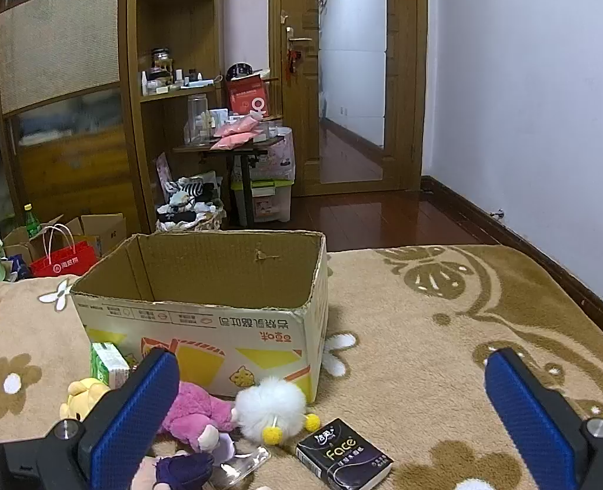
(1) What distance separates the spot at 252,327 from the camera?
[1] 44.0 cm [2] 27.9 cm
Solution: [2] 27.9 cm
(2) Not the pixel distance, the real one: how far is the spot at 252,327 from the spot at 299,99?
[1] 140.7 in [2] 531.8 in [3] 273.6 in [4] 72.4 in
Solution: [4] 72.4 in
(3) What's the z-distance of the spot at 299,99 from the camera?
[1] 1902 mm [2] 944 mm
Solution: [1] 1902 mm
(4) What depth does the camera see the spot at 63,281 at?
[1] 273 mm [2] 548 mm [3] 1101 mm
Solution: [2] 548 mm
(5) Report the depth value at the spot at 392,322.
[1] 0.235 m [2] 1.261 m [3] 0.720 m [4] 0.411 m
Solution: [4] 0.411 m
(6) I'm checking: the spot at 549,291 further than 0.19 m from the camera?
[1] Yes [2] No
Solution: [1] Yes
